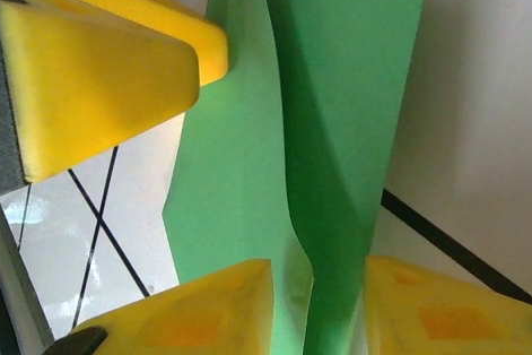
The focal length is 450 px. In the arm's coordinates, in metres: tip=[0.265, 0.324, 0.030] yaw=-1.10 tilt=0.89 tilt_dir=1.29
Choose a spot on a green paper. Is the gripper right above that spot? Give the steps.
Green paper: at (225, 209)
Spot straight below the gripper: (356, 267)
Offset right in the picture ≈ -0.055 m
Offset up in the picture ≈ 0.009 m
Picture right, in the arm's axes = (cos(yaw), sin(yaw)) = (cos(-1.10), sin(-1.10)) = (0.454, -0.891)
Picture up, in the arm's axes = (-sin(yaw), cos(yaw)) = (0.891, 0.454)
Move = offset right · picture right + offset up · picture up = -0.055 · (0.454, -0.891) + 0.009 · (0.891, 0.454) = (-0.017, 0.053) m
Target = tip + move = (0.265, 0.324) + (-0.017, 0.053) = (0.248, 0.377) m
Length of the move = √((-0.017)² + 0.053²) = 0.056 m
Lined up (within 0.02 m)? 0.056 ≥ 0.02, so no
